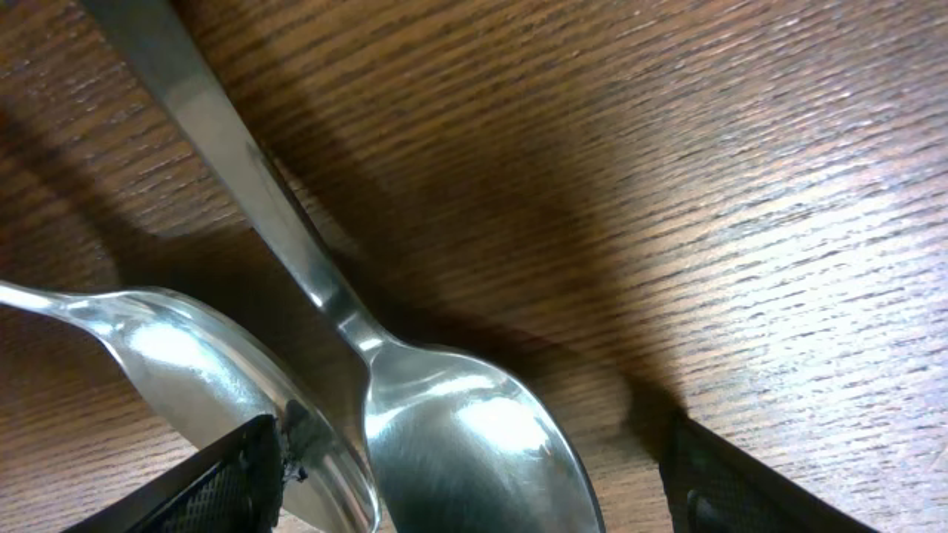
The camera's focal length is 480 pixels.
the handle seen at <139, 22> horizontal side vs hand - left
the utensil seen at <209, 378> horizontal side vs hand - left
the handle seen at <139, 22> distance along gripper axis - 0.3 in
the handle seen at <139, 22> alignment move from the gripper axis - 2.0 in left, 2.9 in up
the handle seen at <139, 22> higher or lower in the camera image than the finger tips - higher
